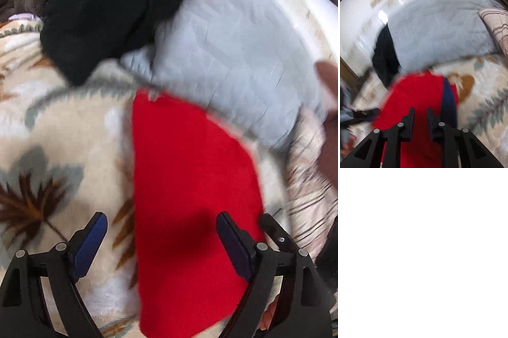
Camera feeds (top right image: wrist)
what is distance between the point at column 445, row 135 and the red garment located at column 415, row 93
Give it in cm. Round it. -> 15
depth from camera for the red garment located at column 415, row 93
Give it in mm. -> 203
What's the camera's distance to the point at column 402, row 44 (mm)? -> 310
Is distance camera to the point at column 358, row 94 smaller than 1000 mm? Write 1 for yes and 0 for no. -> 1
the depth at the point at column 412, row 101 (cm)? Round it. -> 19
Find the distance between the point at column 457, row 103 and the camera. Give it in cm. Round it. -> 17
